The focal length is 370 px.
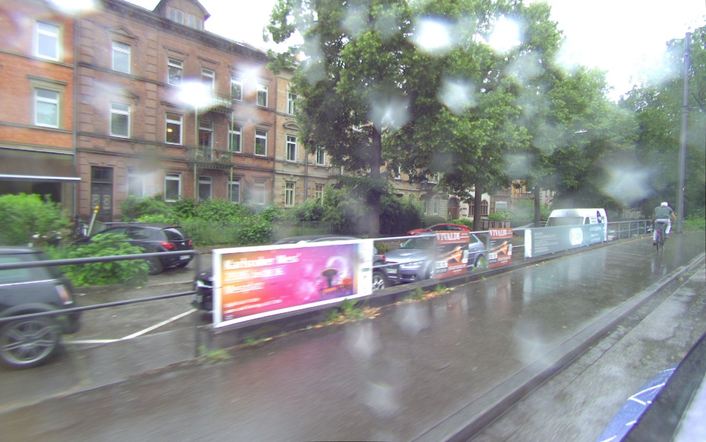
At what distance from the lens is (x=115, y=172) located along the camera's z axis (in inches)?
839

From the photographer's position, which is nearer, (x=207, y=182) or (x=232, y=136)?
(x=207, y=182)

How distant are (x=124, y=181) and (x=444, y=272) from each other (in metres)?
21.4

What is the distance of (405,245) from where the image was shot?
36.3 feet

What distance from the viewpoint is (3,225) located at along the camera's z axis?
42.7 feet

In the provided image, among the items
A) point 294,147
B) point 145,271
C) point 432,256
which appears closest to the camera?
point 432,256

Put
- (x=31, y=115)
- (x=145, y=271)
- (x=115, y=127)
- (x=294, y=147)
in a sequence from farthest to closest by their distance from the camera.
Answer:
1. (x=294, y=147)
2. (x=115, y=127)
3. (x=31, y=115)
4. (x=145, y=271)

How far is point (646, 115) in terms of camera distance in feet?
104

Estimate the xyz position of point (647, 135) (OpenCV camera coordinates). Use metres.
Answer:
(27.19, -7.10, 33.17)

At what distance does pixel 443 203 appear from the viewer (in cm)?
4518

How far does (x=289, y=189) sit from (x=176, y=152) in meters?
9.03

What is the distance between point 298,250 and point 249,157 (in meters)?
24.1

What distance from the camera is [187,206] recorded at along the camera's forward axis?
75.2 feet

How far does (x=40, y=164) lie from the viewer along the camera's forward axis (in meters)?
18.1

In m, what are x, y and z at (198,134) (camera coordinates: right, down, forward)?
(-11.58, -6.09, 28.22)

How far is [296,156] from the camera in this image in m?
30.0

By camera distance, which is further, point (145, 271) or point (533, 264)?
point (145, 271)

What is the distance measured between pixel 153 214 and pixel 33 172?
5.84 metres

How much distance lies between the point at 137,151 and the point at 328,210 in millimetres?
12125

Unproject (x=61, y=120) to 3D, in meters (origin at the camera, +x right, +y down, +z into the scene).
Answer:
(-15.44, -5.00, 19.69)

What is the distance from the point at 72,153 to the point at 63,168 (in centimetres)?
201

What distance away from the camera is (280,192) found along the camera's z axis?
95.5ft

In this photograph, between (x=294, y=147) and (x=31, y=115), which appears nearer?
(x=31, y=115)
